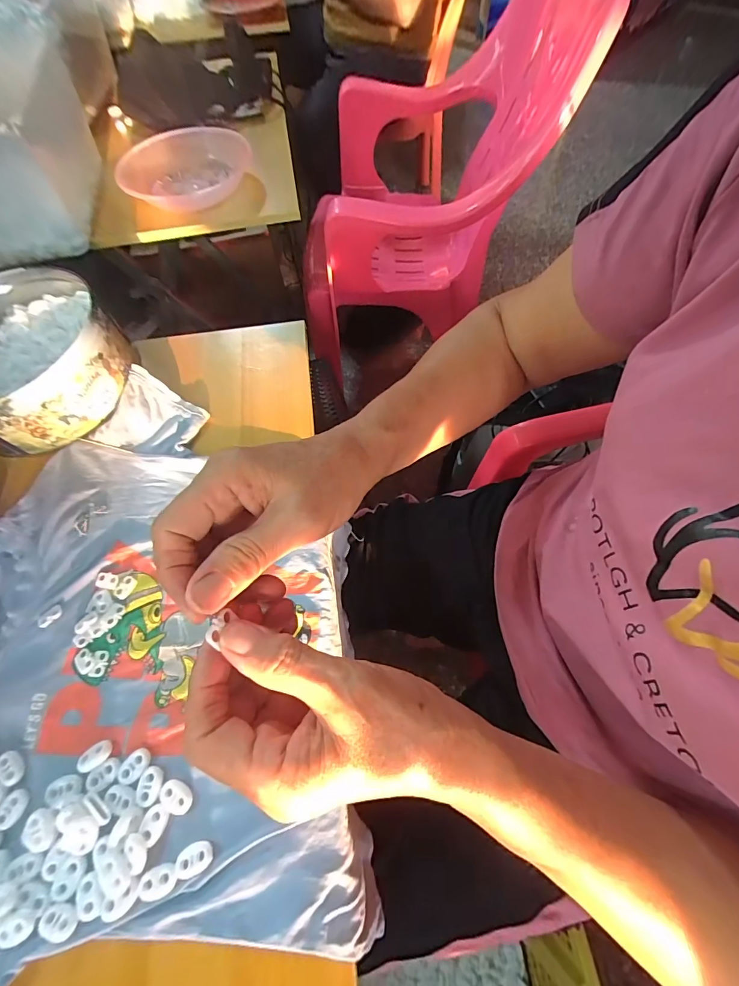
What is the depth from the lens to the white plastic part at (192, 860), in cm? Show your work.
Edge pixels: (175, 870), (213, 849)
True span across the line of sight ≈ 2.7 cm
Span in pixels = √((213 − 175)² + (870 − 849)²) = 43 px
Focal length ≈ 400 px
Depth = focal length × true span / span in pixels = 400 × 2.7 / 43 = 25.1 cm
